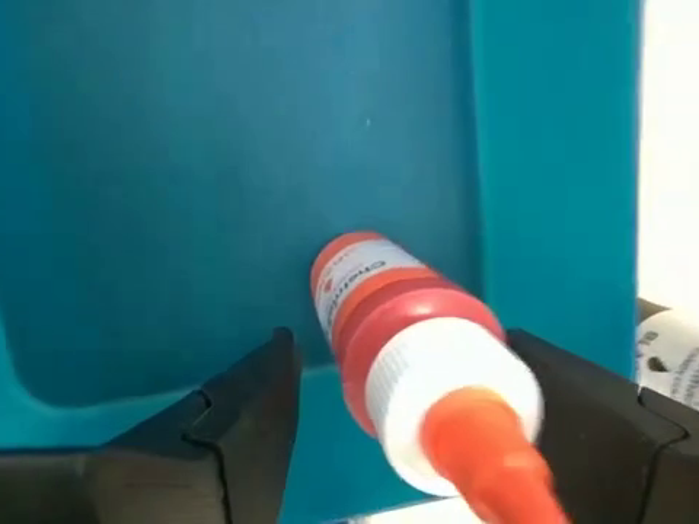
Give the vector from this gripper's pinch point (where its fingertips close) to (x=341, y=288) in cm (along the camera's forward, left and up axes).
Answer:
(0.4, 1.4, 1.3)

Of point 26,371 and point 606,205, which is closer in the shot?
point 606,205

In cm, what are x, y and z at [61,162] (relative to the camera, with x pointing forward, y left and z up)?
(14.6, 8.9, 3.1)

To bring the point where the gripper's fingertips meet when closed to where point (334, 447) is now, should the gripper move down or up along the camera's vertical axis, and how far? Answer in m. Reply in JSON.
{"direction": "down", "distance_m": 0.032}

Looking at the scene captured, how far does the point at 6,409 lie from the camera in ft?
0.491

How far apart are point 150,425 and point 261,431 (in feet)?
0.058

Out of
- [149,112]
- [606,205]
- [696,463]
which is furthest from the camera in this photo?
[149,112]

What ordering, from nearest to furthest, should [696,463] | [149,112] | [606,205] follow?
[696,463] < [606,205] < [149,112]

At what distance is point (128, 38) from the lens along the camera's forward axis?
0.466 ft

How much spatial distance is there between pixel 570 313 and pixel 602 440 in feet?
0.232

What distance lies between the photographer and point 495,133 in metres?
0.155

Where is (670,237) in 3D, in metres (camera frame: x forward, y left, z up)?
(0.186, -0.129, 0.010)

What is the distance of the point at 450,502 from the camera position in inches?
7.64

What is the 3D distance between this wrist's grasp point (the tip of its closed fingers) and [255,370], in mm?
39

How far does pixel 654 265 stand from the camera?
0.614ft

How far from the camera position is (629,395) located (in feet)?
0.231

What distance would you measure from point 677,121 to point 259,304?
17.1 cm

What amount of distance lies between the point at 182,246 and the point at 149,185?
0.072 feet

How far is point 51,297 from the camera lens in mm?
153

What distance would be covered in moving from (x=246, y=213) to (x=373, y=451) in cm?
8.5

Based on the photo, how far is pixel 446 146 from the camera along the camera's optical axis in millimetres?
164

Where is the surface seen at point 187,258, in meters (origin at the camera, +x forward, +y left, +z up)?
(0.158, 0.054, 0.001)

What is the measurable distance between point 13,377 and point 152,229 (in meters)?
0.068

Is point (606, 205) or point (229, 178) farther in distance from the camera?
point (229, 178)

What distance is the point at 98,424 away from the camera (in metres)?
0.157

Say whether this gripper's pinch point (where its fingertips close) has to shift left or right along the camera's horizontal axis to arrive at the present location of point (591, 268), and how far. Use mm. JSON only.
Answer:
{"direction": "right", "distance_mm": 51}
